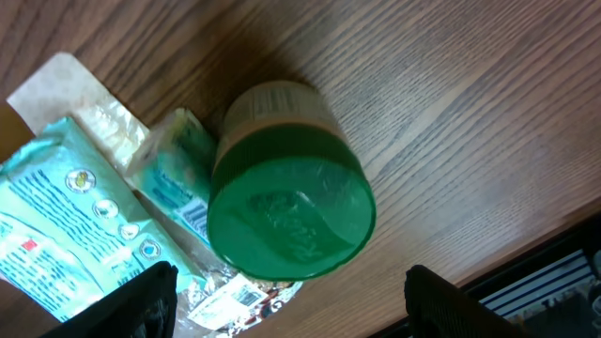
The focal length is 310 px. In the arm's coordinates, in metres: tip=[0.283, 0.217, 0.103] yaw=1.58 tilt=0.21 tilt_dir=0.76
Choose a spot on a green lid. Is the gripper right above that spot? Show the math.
Green lid: at (292, 211)
Where the gripper would land: (288, 222)
Offset right in the picture ≈ 0.002 m
Offset up in the picture ≈ 0.005 m
Picture right, in the arm's axes = (cos(yaw), sin(yaw)) = (cos(1.58), sin(1.58)) = (-0.009, 1.000)
Picture up, in the arm's axes = (-sin(yaw), cos(yaw)) = (-1.000, -0.009)
Move = offset right × picture right + offset up × picture up = 0.002 × (-0.009, 1.000) + 0.005 × (-1.000, -0.009) = (-0.005, 0.002) m
Goal = tip + move = (0.283, 0.217) + (-0.005, 0.002) = (0.278, 0.219) m
Length of the move = √((-0.005)² + 0.002²) = 0.005 m
Lined up (within 0.02 m)? 0.005 < 0.02, so yes
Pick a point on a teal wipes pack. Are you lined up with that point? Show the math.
Teal wipes pack: at (56, 207)
Where the gripper would land: (288, 222)
Offset right in the picture ≈ -0.113 m
Offset up in the picture ≈ -0.021 m (measured parallel to the ground, though from here the point appears above the landing spot)
Picture right, in the arm's axes = (cos(yaw), sin(yaw)) = (cos(1.58), sin(1.58)) = (-0.009, 1.000)
Picture up, in the arm's axes = (-sin(yaw), cos(yaw)) = (-1.000, -0.009)
Move = offset right × picture right + offset up × picture up = -0.113 × (-0.009, 1.000) + (-0.021) × (-1.000, -0.009) = (0.022, -0.113) m
Goal = tip + move = (0.283, 0.217) + (0.022, -0.113) = (0.305, 0.104) m
Length of the move = √(0.022² + (-0.113)²) = 0.115 m
Lined up (within 0.02 m)? 0.115 ≥ 0.02, so no
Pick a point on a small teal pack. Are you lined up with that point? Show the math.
Small teal pack: at (174, 178)
Where the gripper would land: (288, 222)
Offset right in the picture ≈ -0.047 m
Offset up in the picture ≈ 0.002 m
Picture right, in the arm's axes = (cos(yaw), sin(yaw)) = (cos(1.58), sin(1.58)) = (-0.009, 1.000)
Picture up, in the arm's axes = (-sin(yaw), cos(yaw)) = (-1.000, -0.009)
Move = offset right × picture right + offset up × picture up = -0.047 × (-0.009, 1.000) + 0.002 × (-1.000, -0.009) = (-0.002, -0.047) m
Goal = tip + move = (0.283, 0.217) + (-0.002, -0.047) = (0.281, 0.170) m
Length of the move = √((-0.002)² + (-0.047)²) = 0.047 m
Lined up (within 0.02 m)? 0.047 ≥ 0.02, so no
